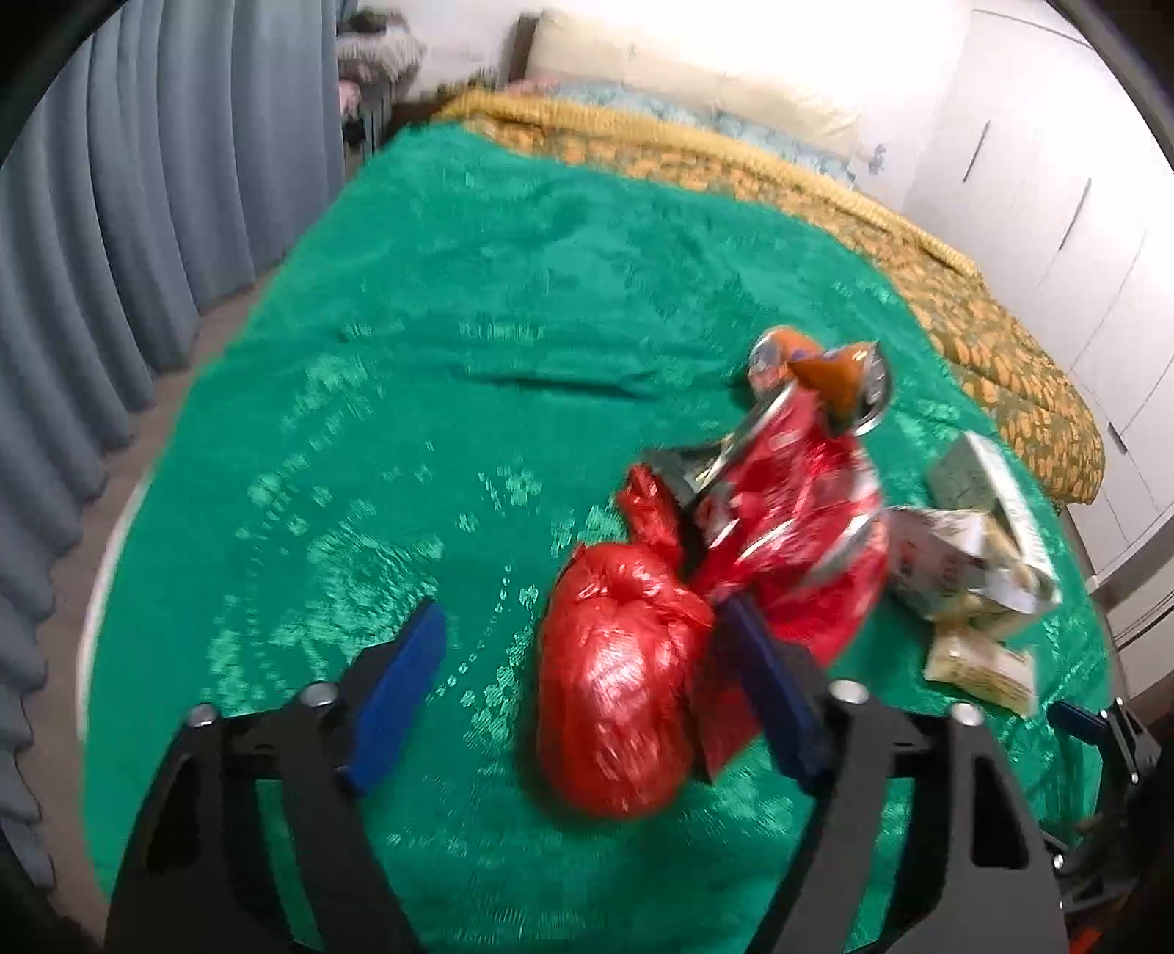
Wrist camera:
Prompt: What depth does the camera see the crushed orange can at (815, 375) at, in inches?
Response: 8.3

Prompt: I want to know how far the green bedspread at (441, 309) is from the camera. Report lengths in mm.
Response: 236

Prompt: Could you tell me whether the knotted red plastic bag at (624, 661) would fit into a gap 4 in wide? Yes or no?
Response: yes

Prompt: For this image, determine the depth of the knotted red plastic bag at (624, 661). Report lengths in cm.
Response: 10.5

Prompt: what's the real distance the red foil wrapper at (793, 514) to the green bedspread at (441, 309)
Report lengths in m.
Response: 0.215

